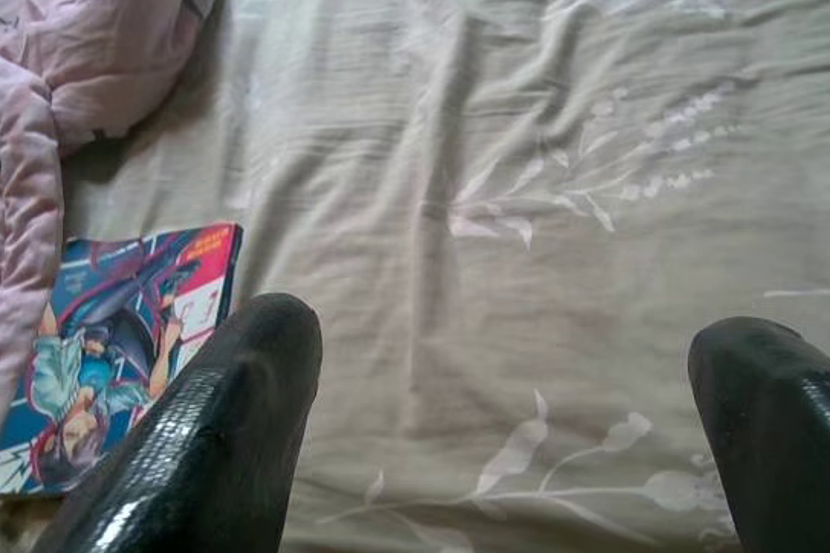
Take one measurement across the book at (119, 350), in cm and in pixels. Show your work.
True size ≈ 21.0 cm
Edge pixels: (65, 493), (164, 233)
Size in pixels = √((164 − 65)² + (493 − 233)²) = 278 px
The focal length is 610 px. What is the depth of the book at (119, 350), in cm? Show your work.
Distance from the camera = focal length × true size / size in pixels = 610 × 21.0 / 278 = 46.1 cm
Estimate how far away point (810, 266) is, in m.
0.38
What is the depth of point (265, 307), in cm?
9.2
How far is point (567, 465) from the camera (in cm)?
35.2
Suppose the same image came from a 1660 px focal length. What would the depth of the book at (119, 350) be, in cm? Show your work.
Distance from the camera = focal length × true size / size in pixels = 1660 × 21.0 / 278 = 125.4 cm
